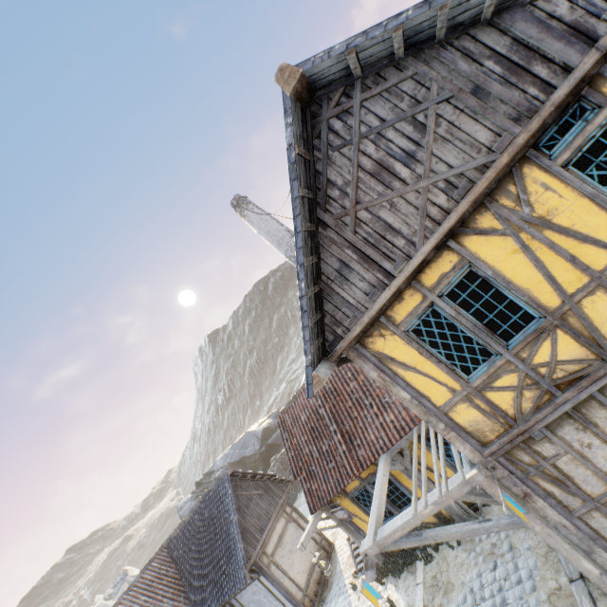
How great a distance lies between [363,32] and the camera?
358 centimetres

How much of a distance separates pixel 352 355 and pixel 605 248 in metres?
3.81

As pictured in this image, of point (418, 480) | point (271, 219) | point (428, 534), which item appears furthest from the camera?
point (271, 219)

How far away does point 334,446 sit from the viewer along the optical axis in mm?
10008

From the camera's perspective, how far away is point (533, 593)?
596 centimetres

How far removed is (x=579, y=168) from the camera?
388cm

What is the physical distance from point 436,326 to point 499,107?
10.0 feet

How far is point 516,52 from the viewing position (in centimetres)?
366

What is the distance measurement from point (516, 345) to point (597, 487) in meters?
2.56

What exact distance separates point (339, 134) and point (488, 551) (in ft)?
32.3

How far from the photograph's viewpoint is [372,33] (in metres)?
3.55

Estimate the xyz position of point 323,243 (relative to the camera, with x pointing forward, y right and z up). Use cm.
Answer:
(495, 33, 98)

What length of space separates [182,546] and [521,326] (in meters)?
17.9

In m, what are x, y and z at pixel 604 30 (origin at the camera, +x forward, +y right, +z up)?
(3.37, 3.34, 3.03)

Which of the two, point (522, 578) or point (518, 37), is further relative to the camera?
point (522, 578)

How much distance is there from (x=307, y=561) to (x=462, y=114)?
53.1ft

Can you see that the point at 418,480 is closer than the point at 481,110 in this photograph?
No

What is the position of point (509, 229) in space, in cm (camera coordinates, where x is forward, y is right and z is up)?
(426, 290, 103)

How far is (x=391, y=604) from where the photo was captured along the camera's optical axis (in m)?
8.62

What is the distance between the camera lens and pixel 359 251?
4.82 m

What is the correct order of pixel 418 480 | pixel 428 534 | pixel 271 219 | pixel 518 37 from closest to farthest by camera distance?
pixel 518 37 → pixel 428 534 → pixel 418 480 → pixel 271 219

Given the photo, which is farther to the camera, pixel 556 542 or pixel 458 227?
pixel 556 542

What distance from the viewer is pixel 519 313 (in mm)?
4469
